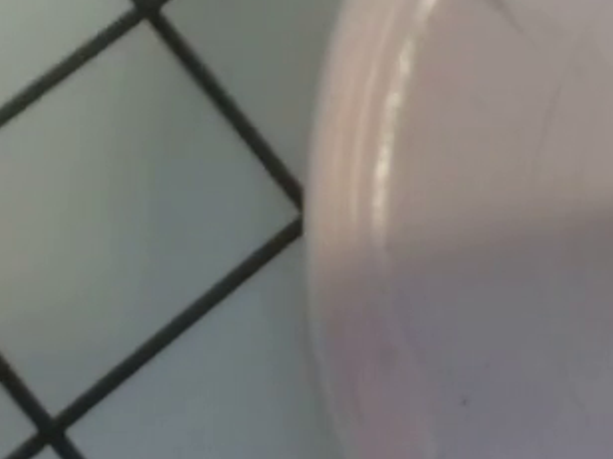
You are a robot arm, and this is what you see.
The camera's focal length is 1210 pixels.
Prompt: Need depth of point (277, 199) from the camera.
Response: 18.9 centimeters

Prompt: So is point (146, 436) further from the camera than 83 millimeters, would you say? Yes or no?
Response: yes

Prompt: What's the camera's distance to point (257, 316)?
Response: 18.6 centimeters

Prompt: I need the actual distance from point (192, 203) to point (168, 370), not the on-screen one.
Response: 2.6 centimeters

